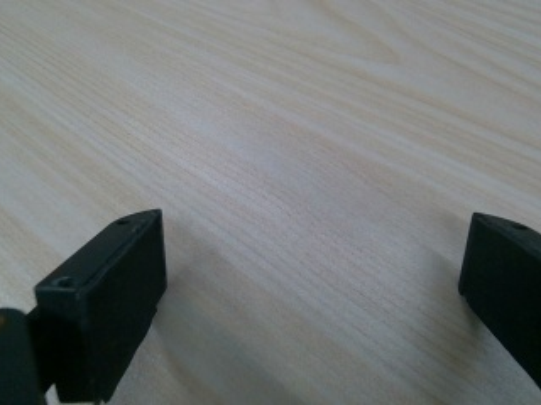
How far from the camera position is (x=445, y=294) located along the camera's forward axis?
9.9 cm

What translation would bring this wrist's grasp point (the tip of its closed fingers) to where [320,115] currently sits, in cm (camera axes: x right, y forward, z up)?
(0.7, 1.8, 3.9)

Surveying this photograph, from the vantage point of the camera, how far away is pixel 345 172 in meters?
0.118

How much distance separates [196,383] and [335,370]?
0.112 ft

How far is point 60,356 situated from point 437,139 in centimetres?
12.2

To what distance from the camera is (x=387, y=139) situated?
0.125 meters

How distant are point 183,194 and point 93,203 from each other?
28 mm

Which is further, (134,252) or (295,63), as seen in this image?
(295,63)

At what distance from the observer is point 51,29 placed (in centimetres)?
15.5

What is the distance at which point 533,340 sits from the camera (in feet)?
0.219

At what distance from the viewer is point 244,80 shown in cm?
13.9

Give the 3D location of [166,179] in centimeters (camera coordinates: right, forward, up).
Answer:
(-3.3, 11.8, 0.7)

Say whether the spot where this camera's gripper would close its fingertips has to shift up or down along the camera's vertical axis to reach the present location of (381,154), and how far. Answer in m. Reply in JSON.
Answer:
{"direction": "up", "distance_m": 0.025}

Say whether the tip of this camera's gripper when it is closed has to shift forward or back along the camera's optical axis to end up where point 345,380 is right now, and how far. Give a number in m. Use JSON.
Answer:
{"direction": "back", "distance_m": 0.023}

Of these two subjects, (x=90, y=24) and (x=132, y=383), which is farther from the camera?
(x=90, y=24)

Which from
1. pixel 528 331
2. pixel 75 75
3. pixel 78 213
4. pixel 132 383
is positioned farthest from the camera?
pixel 75 75

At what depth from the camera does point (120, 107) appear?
13.3 centimetres

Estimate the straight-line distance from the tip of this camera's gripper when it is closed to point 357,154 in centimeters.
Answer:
3.2

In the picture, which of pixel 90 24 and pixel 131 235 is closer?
pixel 131 235

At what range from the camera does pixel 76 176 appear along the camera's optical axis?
0.390 feet

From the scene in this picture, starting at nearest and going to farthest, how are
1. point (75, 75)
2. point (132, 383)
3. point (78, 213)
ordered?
point (132, 383) → point (78, 213) → point (75, 75)

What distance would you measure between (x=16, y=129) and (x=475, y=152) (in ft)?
0.520

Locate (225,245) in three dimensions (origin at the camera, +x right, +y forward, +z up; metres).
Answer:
(-0.013, 0.107, -0.012)

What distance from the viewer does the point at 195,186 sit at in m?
0.116

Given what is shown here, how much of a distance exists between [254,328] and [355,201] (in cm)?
4.8

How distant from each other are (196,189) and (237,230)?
19 millimetres

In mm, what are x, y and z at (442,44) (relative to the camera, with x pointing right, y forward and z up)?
(71, 149, 65)
